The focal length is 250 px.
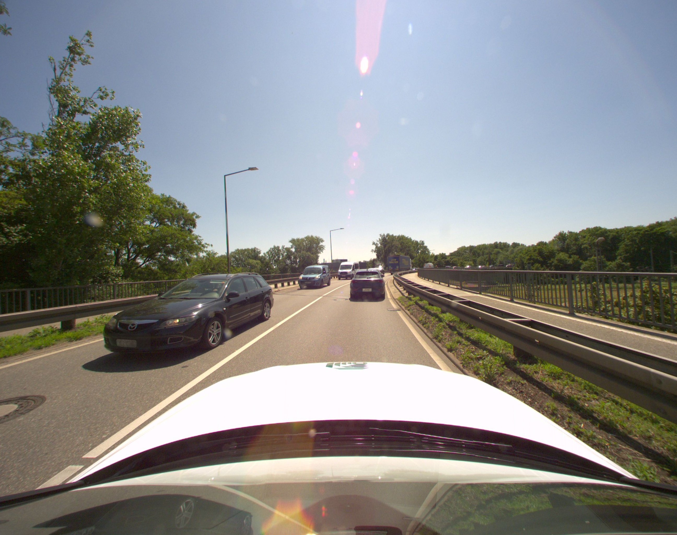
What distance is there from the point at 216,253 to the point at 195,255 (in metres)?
1.37

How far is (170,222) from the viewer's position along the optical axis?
1956 centimetres

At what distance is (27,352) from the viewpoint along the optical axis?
4.68 meters

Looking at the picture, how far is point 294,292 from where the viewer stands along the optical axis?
16.8 m

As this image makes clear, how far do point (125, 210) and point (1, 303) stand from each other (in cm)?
446

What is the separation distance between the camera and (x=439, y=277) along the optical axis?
58.2 ft

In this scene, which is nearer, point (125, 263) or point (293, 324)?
point (293, 324)

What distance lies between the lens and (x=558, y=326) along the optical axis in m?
5.12

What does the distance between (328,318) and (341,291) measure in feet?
29.0

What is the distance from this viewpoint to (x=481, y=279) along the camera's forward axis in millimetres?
10586

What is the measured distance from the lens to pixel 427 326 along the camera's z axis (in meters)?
5.98

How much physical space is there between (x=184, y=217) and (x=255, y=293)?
14.7 meters

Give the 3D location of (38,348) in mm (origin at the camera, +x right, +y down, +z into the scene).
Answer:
(-5895, 1567, 4891)

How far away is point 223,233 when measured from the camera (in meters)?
18.1

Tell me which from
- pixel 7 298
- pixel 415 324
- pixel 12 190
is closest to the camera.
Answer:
pixel 415 324

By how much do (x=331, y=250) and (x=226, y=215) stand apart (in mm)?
28486

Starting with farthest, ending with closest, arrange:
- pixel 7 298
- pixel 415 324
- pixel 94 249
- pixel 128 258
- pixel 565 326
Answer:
pixel 128 258, pixel 94 249, pixel 7 298, pixel 415 324, pixel 565 326

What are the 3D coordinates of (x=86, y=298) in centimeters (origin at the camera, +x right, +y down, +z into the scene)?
(-940, 119, 929)

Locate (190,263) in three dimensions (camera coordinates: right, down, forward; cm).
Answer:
(-1214, -19, 2020)

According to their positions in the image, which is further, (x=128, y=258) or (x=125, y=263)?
(x=128, y=258)

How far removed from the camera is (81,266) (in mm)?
9441

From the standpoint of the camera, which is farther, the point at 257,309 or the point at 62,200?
the point at 62,200

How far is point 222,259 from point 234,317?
14445 mm
